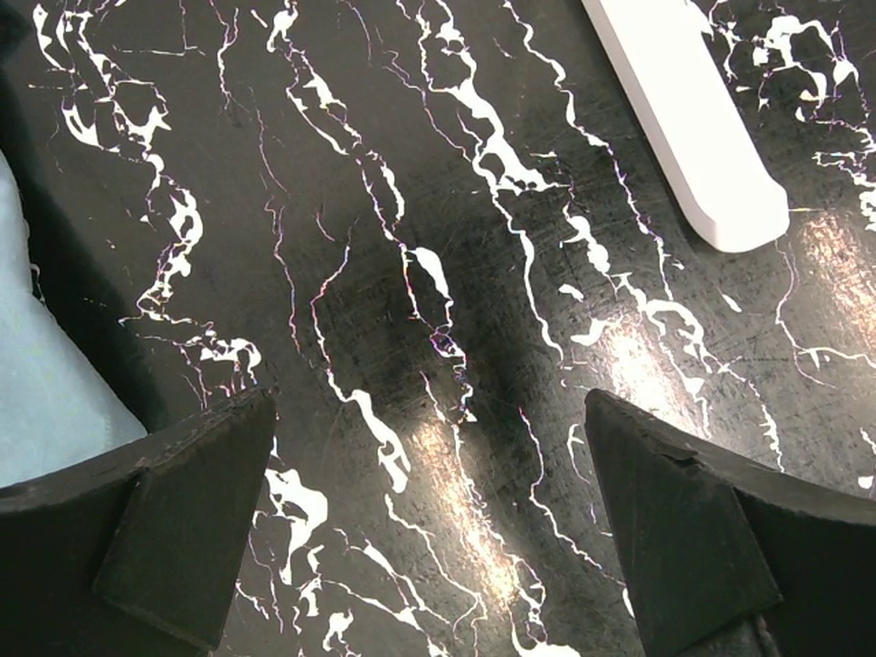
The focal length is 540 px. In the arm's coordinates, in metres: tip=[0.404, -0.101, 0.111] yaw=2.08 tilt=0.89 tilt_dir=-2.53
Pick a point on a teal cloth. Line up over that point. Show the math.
Teal cloth: at (62, 416)
Spot straight below the gripper: (461, 378)
Offset right in the picture ≈ -0.182 m
Offset up in the picture ≈ -0.021 m
Picture right, in the arm's axes = (cos(yaw), sin(yaw)) = (cos(2.08), sin(2.08)) = (-0.487, 0.873)
Picture up, in the arm's axes = (-sin(yaw), cos(yaw)) = (-0.873, -0.487)
Move = offset right * picture right + offset up * picture up = -0.182 * (-0.487, 0.873) + (-0.021) * (-0.873, -0.487) = (0.107, -0.149) m
New position = tip + move = (0.404, -0.101) + (0.107, -0.149) = (0.511, -0.250) m
Length of the move = sqrt(0.107^2 + (-0.149)^2) = 0.183 m
Lined up before moving (within 0.02 m)? 0.183 >= 0.02, so no
